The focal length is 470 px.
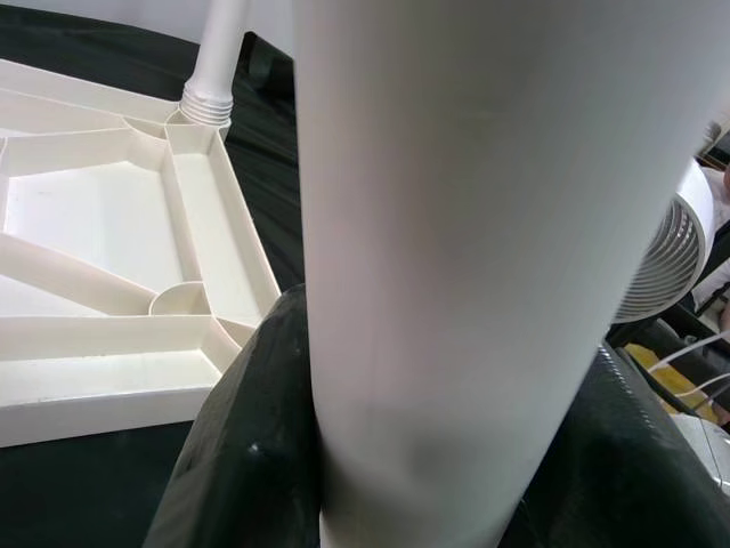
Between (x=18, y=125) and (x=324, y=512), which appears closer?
(x=324, y=512)

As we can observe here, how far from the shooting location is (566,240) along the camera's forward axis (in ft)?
0.172

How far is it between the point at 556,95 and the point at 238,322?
0.269 metres

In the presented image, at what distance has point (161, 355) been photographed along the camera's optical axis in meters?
0.268

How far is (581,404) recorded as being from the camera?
2.29 inches

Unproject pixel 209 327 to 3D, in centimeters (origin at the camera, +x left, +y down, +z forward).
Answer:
(9.9, 3.3, 28.3)

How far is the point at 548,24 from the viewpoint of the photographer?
4.0 cm

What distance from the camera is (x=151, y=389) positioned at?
0.779ft

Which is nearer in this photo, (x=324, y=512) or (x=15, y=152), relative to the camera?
(x=324, y=512)

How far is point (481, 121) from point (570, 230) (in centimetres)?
1.6

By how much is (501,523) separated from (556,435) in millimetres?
15

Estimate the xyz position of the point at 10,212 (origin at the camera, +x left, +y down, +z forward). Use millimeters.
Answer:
(240, -40, 306)

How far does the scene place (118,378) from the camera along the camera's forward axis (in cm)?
24.6

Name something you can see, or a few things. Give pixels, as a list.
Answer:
- white fan (674, 256)

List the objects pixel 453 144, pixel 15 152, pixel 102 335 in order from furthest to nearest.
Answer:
1. pixel 15 152
2. pixel 102 335
3. pixel 453 144

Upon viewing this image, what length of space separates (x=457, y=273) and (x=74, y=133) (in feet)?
1.362

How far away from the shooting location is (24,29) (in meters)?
0.486

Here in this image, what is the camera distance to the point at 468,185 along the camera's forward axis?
0.160 feet
